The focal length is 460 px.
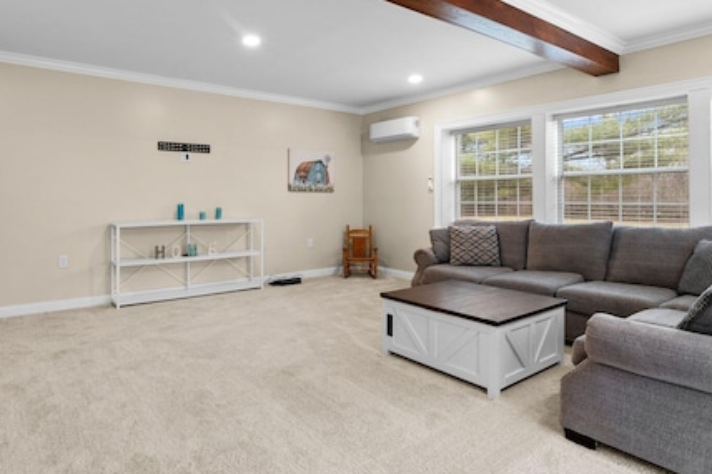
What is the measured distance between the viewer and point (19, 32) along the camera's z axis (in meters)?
3.33

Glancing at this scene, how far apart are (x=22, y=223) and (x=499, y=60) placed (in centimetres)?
505

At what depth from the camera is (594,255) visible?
14.1ft

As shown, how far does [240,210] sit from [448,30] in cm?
321

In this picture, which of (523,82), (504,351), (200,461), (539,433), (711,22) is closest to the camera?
(200,461)

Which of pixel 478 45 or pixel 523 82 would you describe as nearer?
pixel 478 45

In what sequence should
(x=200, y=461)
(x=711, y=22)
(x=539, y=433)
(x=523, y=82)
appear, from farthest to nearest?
1. (x=523, y=82)
2. (x=711, y=22)
3. (x=539, y=433)
4. (x=200, y=461)

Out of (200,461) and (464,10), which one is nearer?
(200,461)

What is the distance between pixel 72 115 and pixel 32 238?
1.31 meters

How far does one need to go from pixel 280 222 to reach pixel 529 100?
10.9ft

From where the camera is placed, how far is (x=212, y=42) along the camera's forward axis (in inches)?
149

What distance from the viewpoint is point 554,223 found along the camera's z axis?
16.2ft

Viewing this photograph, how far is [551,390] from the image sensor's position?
116 inches

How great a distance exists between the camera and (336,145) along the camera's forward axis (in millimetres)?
6655

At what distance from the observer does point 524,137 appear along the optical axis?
214 inches

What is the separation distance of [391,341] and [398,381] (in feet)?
1.47

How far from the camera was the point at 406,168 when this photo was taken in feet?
20.9

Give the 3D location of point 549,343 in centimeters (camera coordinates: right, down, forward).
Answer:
(124, 68, 326)

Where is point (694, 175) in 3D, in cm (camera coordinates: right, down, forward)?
(283, -55, 427)

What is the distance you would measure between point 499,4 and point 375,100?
3.35 metres

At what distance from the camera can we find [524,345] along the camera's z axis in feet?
9.93

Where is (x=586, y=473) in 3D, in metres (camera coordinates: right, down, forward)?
(0.92, 0.96, 2.11)
